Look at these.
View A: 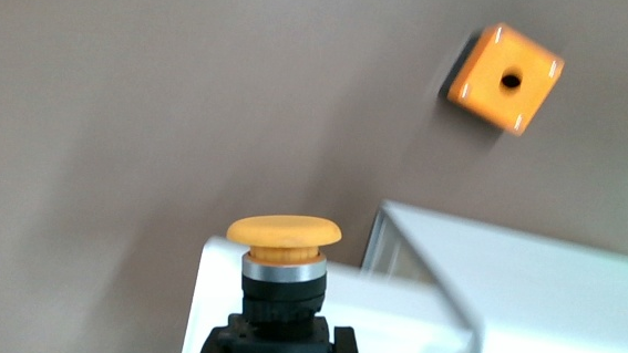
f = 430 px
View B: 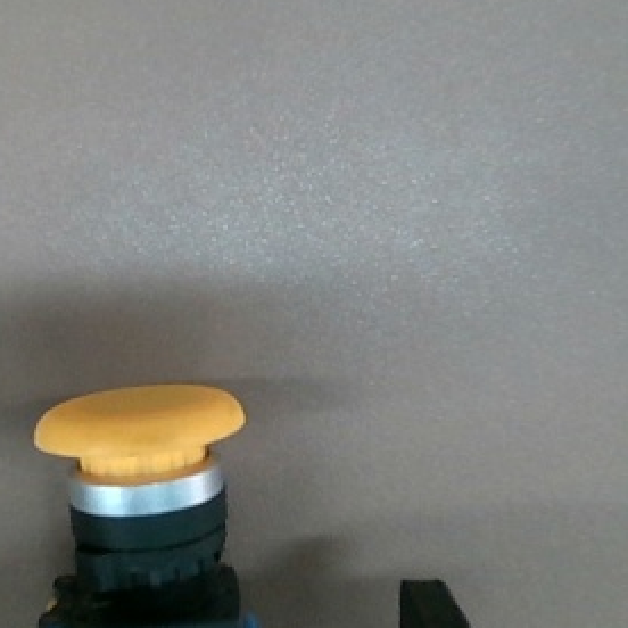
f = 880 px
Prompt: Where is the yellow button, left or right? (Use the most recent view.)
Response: Left

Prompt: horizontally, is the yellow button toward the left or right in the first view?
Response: Right

